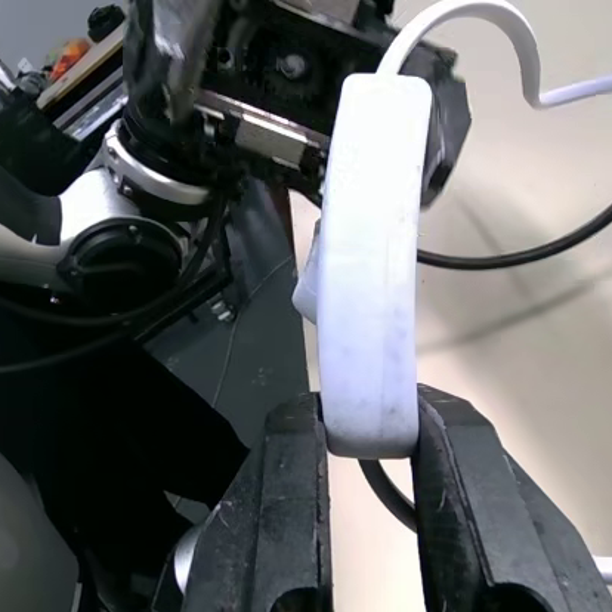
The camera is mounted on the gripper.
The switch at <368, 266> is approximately 1.4 cm in width.
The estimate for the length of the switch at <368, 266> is 5.9 cm.
